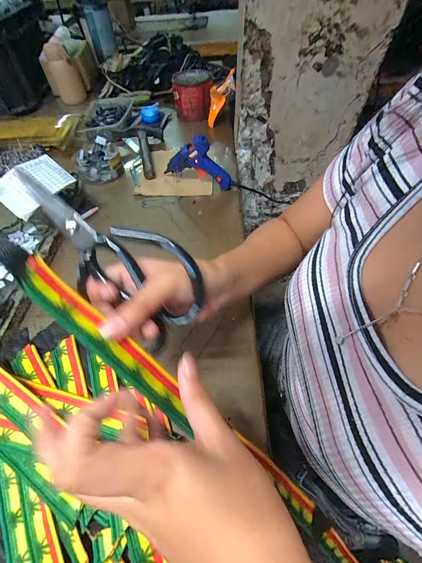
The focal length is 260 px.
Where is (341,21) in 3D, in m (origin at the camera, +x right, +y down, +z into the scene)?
(0.179, -0.355, 0.351)

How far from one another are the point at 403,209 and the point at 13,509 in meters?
0.411

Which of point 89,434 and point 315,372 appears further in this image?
point 315,372

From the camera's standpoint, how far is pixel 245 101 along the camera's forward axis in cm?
44.6

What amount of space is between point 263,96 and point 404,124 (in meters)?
0.305

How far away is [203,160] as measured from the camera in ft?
1.554

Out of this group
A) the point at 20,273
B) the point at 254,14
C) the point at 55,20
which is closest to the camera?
the point at 20,273

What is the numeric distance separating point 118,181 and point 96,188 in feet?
0.160

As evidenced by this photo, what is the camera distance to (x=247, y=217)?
665 millimetres

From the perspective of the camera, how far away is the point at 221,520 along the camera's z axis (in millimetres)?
111

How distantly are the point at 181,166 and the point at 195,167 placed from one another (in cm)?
2.8

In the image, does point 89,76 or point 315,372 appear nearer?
point 315,372

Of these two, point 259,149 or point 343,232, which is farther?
point 259,149

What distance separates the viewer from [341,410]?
19.0 cm

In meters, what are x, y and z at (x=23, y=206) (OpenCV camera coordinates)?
(-0.288, -0.114, 0.394)

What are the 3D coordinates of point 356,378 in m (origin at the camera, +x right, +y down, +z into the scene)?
(0.105, 0.070, 0.185)

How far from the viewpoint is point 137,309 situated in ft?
0.599

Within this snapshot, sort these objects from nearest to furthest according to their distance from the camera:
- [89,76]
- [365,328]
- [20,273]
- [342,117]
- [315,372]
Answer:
[20,273], [365,328], [315,372], [342,117], [89,76]

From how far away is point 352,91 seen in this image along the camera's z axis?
419 mm

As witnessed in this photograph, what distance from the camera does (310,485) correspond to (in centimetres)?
34.4

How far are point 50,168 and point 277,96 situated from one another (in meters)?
0.387

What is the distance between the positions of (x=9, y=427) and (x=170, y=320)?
0.634ft

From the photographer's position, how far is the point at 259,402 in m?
0.297
